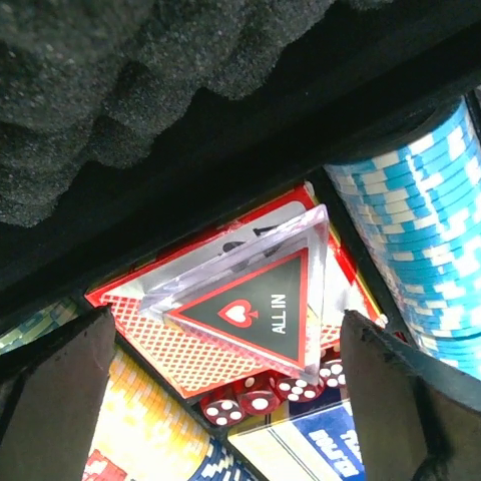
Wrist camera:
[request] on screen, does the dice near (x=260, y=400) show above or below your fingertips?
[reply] below
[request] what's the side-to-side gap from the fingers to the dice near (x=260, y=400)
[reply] right by 0.012m
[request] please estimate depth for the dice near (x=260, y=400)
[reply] 0.183m
